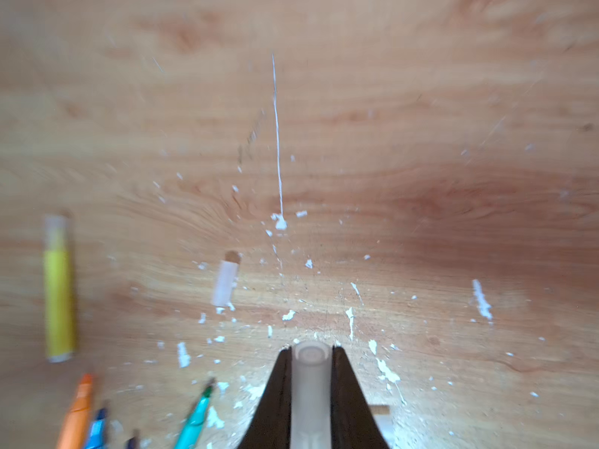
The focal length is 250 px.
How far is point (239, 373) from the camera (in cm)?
21.5
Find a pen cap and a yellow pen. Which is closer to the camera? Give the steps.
Pen cap: at (311, 353), depth: about 8.6 cm
Yellow pen: at (57, 259), depth: about 25.4 cm
Comparison: 8.6 < 25.4
Answer: pen cap
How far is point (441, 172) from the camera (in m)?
0.221
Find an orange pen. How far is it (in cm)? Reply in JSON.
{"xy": [79, 434], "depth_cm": 22.0}
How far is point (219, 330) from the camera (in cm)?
22.5
